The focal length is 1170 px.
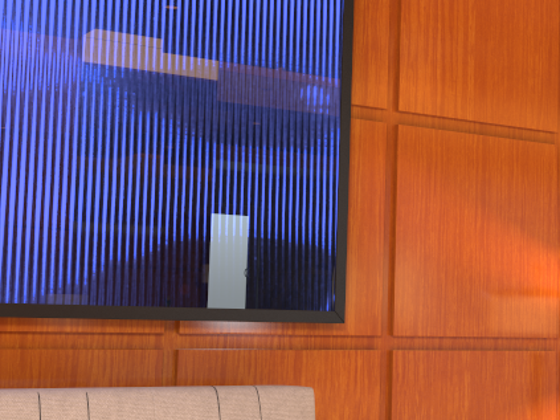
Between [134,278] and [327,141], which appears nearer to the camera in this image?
[134,278]

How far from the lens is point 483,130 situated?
4.38 m

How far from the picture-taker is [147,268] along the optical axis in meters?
3.65

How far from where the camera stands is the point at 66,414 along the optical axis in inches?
130

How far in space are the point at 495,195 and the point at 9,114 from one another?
1824 millimetres

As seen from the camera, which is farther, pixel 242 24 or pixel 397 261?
pixel 397 261

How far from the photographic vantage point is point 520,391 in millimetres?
4356

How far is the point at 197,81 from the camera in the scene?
3.77 m

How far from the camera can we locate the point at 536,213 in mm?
4447

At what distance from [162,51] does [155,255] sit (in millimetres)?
637

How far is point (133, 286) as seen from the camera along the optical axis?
3626mm

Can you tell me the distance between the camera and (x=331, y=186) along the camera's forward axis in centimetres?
397

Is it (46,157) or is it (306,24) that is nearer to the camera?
(46,157)

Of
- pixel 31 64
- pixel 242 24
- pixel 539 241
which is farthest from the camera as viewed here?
pixel 539 241

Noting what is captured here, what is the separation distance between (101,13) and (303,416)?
4.51 ft

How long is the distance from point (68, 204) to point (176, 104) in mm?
470

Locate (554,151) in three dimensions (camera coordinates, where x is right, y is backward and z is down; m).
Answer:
(1.07, -4.51, -0.23)

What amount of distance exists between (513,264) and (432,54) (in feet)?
2.78

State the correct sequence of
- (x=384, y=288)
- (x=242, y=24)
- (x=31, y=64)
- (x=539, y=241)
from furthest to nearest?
(x=539, y=241), (x=384, y=288), (x=242, y=24), (x=31, y=64)

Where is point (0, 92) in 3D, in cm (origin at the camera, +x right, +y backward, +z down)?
(-80, -348, -34)

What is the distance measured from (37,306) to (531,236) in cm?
191

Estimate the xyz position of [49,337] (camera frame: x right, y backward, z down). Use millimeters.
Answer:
(-675, -3578, 374)

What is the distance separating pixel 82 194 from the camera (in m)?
3.57
